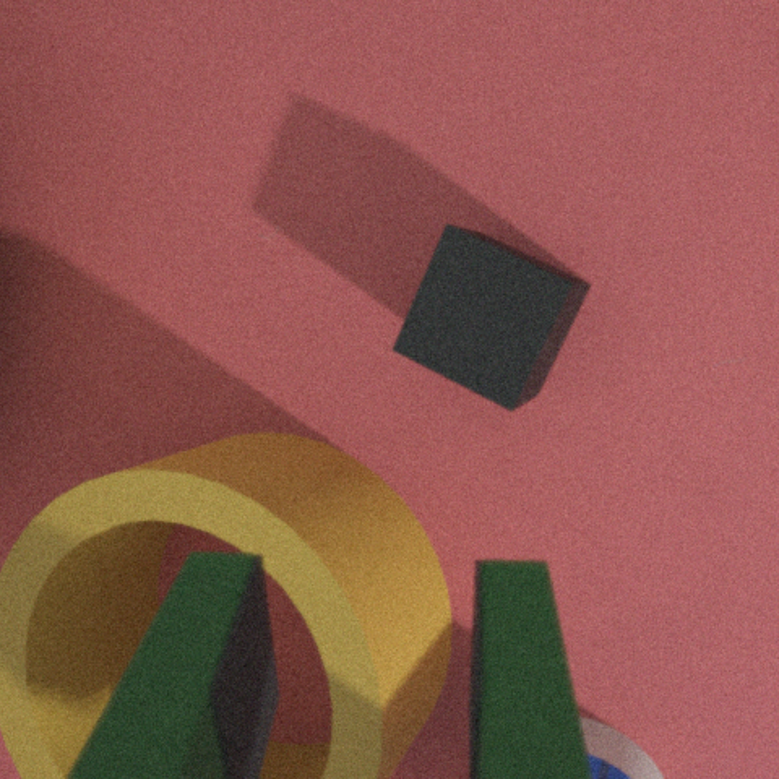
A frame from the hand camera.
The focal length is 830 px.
Operator: Are you pointing at the block located at x=490, y=317 closely enough that the miss is under 0.04 metres?
Robot: yep
Operator: What move do the gripper fingers need, in their own frame, to reach pixel x=492, y=333? (in metres) Roughly is fine.
Robot: right: 0.02 metres; up: 0.00 metres; forward: 0.08 metres
Operator: How far ahead of your fingertips is the roll of tape located at x=258, y=503, counting only the way the gripper faces? (in metres) Roughly is fine.
Robot: 0.06 metres
Operator: Is my end effector aligned on the roll of tape located at x=258, y=503 inside 0.025 metres?
Robot: nope
